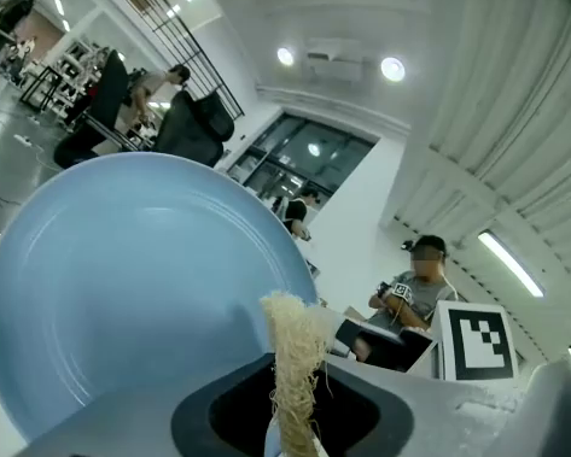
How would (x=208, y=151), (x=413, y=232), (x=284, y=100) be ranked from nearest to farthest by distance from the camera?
1. (x=208, y=151)
2. (x=413, y=232)
3. (x=284, y=100)

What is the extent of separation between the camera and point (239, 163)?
497.1cm

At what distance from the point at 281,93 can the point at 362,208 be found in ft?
12.942

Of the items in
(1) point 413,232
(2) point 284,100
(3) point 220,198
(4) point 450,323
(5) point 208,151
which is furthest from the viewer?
(2) point 284,100

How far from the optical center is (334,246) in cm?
323.2

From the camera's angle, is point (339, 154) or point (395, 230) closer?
point (395, 230)

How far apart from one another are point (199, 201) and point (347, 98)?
5090 mm

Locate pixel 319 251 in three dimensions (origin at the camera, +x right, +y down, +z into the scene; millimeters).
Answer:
(617, 411, 3278)

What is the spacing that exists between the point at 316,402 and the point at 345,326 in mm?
71

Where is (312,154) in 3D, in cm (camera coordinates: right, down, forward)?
(63.4, -180.9, 439.7)

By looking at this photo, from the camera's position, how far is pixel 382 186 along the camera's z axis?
3355mm

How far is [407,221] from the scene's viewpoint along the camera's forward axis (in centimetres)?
291.2

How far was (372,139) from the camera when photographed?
392.7cm

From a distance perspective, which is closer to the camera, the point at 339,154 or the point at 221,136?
the point at 221,136

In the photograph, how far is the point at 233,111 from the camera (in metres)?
4.912

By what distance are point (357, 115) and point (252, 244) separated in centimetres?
488.9

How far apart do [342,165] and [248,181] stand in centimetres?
232.8

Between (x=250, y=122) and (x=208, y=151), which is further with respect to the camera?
(x=250, y=122)

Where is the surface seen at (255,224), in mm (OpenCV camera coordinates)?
(-32, -4, 196)

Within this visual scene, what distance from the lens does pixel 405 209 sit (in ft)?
8.845

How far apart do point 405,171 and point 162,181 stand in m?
2.366

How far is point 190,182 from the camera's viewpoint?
162 mm

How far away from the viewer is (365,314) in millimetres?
2735
